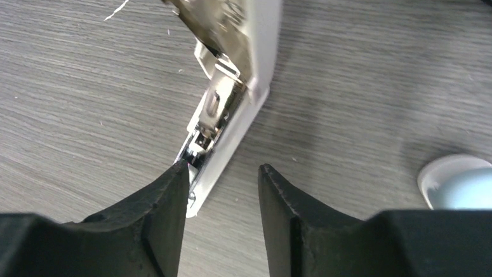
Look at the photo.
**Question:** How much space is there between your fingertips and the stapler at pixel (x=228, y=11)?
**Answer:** Around 9.0 centimetres

